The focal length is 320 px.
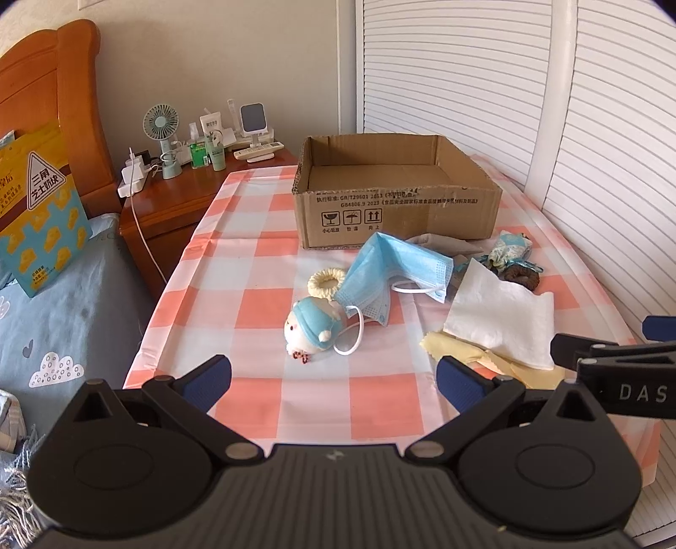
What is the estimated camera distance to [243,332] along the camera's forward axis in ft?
0.94

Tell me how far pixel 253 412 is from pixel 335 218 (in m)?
0.22

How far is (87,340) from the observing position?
380mm

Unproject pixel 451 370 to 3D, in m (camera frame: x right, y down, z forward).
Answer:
(0.046, 0.035, 0.118)

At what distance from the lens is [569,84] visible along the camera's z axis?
0.32m

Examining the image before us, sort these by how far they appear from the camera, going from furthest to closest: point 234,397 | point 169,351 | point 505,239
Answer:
point 505,239, point 169,351, point 234,397

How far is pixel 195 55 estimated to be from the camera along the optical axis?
0.70 m

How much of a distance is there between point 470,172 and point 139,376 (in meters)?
0.48

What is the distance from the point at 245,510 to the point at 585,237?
1.932 feet

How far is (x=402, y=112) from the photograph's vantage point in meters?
0.81

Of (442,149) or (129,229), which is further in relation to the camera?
(129,229)

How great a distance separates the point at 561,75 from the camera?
12.82 inches

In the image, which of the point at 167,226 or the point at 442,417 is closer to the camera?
the point at 442,417

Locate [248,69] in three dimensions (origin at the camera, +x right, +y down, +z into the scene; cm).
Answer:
(-27.3, -67.3, 80.4)

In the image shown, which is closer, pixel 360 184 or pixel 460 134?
pixel 360 184

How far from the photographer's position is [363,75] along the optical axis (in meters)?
0.91

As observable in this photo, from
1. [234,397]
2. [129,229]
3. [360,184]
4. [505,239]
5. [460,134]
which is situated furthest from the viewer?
[460,134]

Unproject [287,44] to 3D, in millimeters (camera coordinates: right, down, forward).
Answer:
(-155, -766, 795)

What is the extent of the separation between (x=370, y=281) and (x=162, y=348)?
0.21 metres

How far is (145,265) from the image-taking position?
0.64m

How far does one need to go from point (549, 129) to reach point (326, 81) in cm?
79.4

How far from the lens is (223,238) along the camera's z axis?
0.40m

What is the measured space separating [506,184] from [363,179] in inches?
11.03
